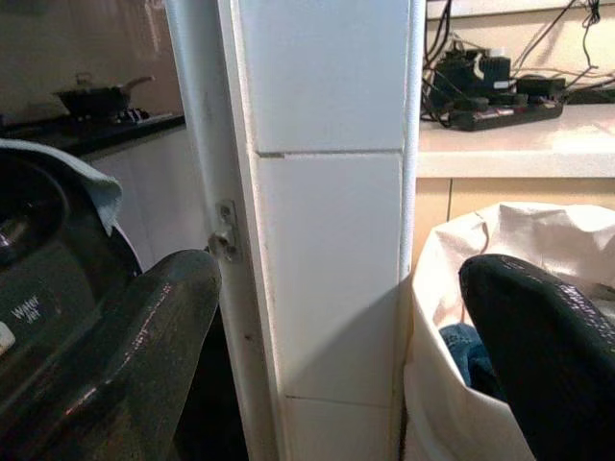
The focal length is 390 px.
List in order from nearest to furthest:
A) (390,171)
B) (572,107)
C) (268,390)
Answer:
(390,171) → (268,390) → (572,107)

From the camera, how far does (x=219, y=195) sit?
0.34 m

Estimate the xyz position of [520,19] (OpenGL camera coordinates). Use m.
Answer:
(0.471, 0.489, -0.860)

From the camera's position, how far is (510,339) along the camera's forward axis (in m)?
0.08

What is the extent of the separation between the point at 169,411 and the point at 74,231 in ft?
0.70

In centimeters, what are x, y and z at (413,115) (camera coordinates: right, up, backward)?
(7.8, 9.1, -29.4)

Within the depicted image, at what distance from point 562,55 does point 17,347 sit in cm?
109.3

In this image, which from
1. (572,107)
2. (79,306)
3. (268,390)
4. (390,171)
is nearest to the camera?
(79,306)

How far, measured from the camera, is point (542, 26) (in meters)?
0.86

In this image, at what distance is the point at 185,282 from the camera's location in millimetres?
80

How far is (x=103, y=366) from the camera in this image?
5.7 centimetres

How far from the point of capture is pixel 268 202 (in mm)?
341

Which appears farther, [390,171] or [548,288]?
[390,171]

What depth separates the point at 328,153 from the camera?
31.5cm

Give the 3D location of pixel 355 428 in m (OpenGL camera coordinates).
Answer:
(0.050, -0.221, -0.441)

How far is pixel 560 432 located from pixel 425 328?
233 mm

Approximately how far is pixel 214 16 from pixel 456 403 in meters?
0.31

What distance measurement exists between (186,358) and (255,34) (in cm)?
26.7

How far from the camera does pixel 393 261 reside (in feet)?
1.15

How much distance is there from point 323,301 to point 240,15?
0.25 metres

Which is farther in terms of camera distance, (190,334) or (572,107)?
(572,107)

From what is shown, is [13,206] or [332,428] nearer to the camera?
[13,206]

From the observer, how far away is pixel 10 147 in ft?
0.85
